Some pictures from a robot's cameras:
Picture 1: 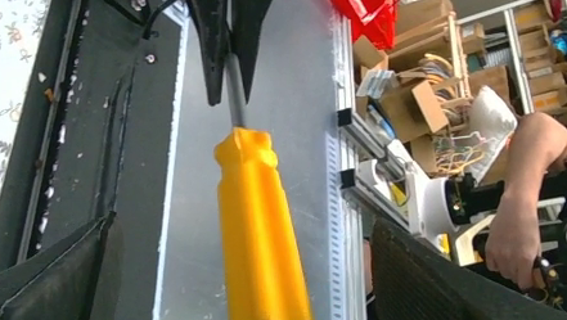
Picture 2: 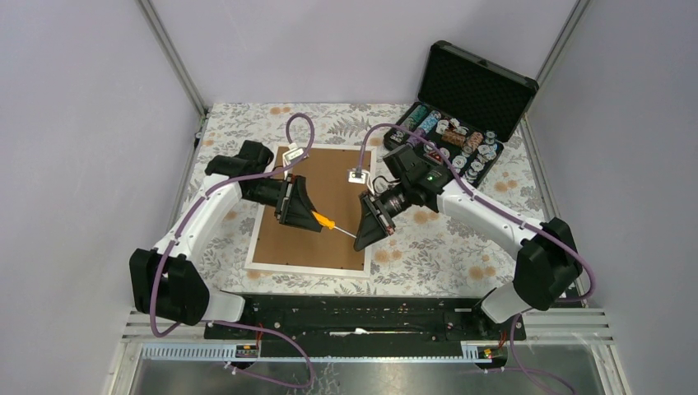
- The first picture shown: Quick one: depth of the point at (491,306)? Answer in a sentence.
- The point at (491,306) is at a depth of 0.086 m.
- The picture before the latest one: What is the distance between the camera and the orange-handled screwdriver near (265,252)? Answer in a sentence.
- Looking through the camera, the orange-handled screwdriver near (265,252) is about 0.122 m away.
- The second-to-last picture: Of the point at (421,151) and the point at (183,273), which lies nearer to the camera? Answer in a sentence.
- In the comparison between the point at (421,151) and the point at (183,273), the closer to the camera is the point at (183,273).
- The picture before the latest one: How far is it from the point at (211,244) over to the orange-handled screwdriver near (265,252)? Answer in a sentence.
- The 3D distance between the point at (211,244) and the orange-handled screwdriver near (265,252) comes to 0.442 m.
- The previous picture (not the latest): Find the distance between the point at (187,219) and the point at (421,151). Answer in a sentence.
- The distance from the point at (187,219) to the point at (421,151) is 2.545 m.
